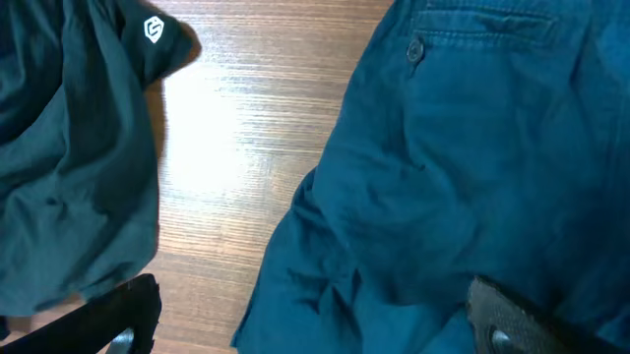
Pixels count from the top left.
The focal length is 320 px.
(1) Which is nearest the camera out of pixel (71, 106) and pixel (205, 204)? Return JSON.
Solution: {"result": "pixel (71, 106)"}
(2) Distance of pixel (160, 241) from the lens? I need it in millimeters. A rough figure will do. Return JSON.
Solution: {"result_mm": 290}
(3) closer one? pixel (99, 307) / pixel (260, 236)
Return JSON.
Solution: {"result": "pixel (99, 307)"}
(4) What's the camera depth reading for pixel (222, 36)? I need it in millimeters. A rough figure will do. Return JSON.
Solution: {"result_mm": 271}
